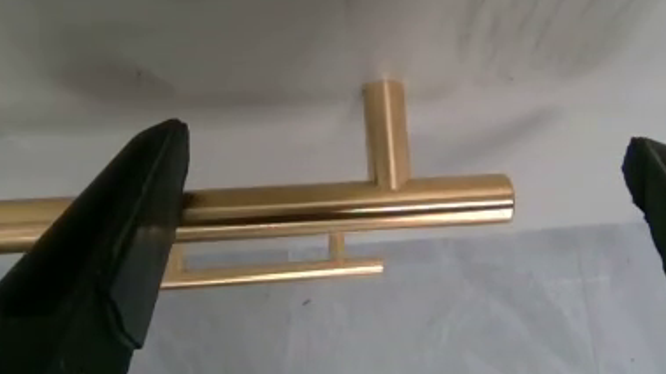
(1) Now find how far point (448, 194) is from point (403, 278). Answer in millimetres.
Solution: Estimated: 394 mm.
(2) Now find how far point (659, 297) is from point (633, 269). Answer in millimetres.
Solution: Estimated: 38 mm.
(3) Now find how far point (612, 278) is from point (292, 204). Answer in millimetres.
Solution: Estimated: 501 mm.
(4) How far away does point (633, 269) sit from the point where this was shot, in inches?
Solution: Maybe 21.9 in.
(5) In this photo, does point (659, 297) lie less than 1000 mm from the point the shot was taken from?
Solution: yes
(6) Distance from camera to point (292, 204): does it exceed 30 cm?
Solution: no
